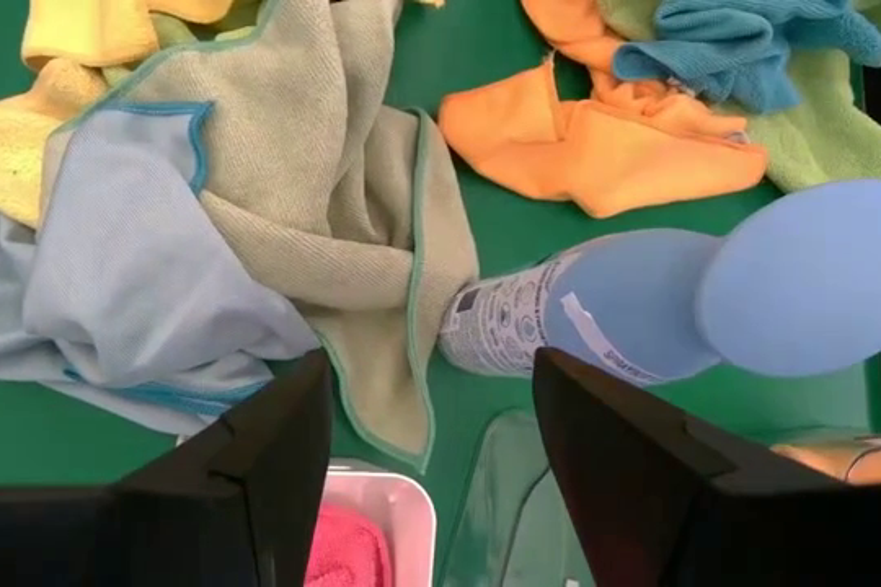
The light blue towel at (728, 41) is the target. How far do I shift sideways and vertically to align (cm)?
Answer:
right 22.1, then up 9.1
The pink towel at (351, 563) is the target. How far do I shift sideways and vertically to align (cm)?
Answer:
left 2.7, then down 19.1
The light blue bottle at (663, 302): nearer than 4cm to the end effector's fingertips?
Answer:
No.
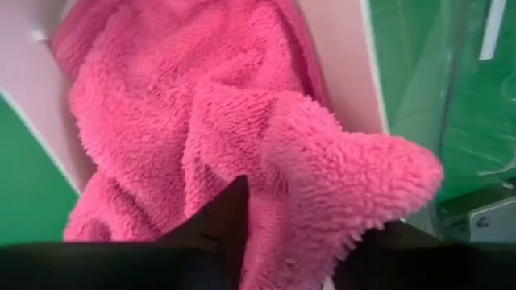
The pink towel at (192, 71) is the target. How far do I shift sideways and vertically to align (cm)?
Answer:
left 4.2, then up 4.5
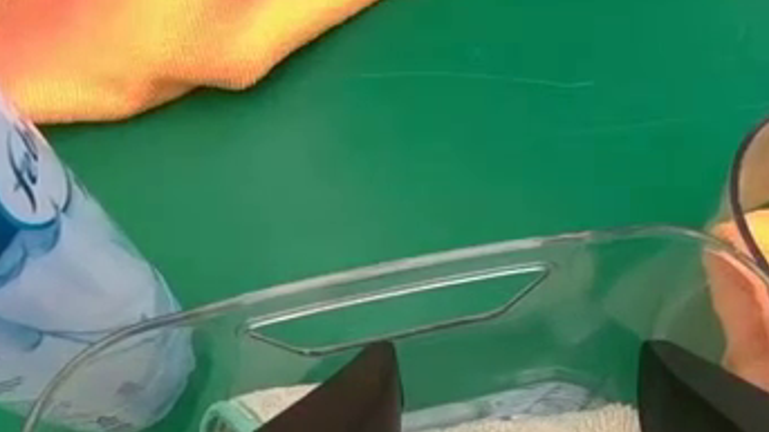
The orange microfiber towel at (169, 5) is the target. How far do I shift sideways and vertically to align (cm)?
Answer:
left 12.0, then up 5.1
